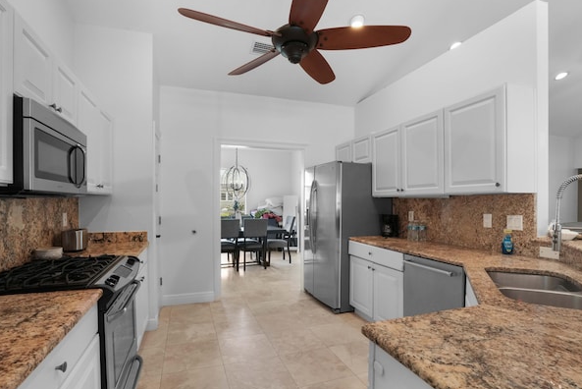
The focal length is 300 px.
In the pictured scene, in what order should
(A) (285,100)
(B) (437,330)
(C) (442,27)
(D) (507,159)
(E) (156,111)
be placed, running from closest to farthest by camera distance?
1. (B) (437,330)
2. (D) (507,159)
3. (C) (442,27)
4. (E) (156,111)
5. (A) (285,100)

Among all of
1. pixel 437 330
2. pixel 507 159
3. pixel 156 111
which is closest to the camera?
pixel 437 330

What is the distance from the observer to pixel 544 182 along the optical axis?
2232 millimetres

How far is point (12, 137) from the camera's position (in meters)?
1.19

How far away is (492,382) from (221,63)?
3.57m

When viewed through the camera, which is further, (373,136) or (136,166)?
(373,136)

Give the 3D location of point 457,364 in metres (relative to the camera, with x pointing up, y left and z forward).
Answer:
(-0.40, -0.40, 0.71)

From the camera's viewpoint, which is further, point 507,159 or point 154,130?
point 154,130

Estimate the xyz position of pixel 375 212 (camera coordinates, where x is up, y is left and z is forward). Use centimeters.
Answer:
(-22, -101, 356)

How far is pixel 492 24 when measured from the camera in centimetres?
260

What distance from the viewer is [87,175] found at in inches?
83.6

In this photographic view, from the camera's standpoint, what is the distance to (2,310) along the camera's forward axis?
111 cm

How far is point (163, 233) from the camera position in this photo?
3.64 m

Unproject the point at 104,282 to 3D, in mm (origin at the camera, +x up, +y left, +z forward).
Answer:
(-437, 927, 1466)

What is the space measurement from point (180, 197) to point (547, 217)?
3643 mm

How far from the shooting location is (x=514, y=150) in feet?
7.02

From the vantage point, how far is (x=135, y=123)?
287 centimetres

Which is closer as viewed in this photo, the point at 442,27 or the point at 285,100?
the point at 442,27

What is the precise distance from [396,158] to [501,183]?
1.10m

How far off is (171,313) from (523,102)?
12.7ft

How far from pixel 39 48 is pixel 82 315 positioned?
1294 mm

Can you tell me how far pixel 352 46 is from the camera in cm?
181

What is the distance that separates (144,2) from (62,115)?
1.48 meters
